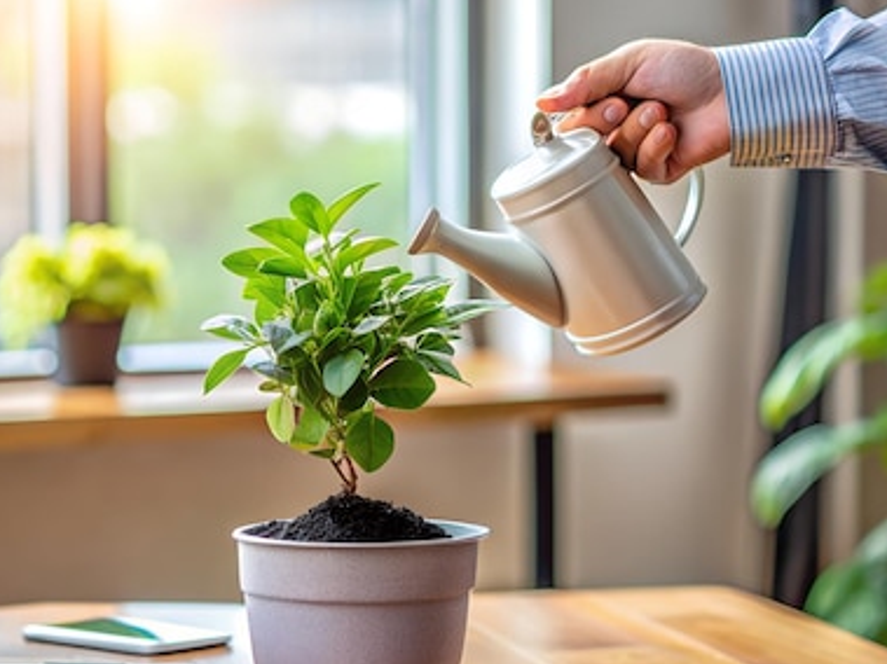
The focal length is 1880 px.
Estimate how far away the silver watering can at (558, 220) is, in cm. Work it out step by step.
Edge pixels: (409, 252), (703, 179)
Real size across the view ≈ 21.4 cm
Size in pixels = √((703 - 409)² + (252 - 179)²) = 303 px
Distance = focal length × real size / size in pixels = 1880 × 21.4 / 303 = 132.8 cm
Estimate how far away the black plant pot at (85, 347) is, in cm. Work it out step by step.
Edge pixels: (79, 317), (79, 386)
Real size across the view ≈ 10.8 cm
Size in pixels = 386 - 317 = 69 px
Distance = focal length × real size / size in pixels = 1880 × 10.8 / 69 = 294.3 cm
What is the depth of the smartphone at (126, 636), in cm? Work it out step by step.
Edge pixels: (24, 626), (227, 645)
Real size across the view ≈ 16.9 cm
Size in pixels = √((227 - 24)² + (645 - 626)²) = 204 px
Distance = focal length × real size / size in pixels = 1880 × 16.9 / 204 = 155.7 cm
